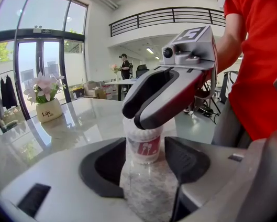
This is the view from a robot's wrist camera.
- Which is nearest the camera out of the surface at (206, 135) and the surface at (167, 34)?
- I'd say the surface at (206, 135).
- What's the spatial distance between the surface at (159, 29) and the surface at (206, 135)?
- About 9.7 feet.
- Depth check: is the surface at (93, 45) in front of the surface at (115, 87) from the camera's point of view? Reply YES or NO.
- YES.
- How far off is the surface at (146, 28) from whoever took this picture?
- I'd estimate 5.8 feet.
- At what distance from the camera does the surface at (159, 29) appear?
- Roughly 5.4 feet.
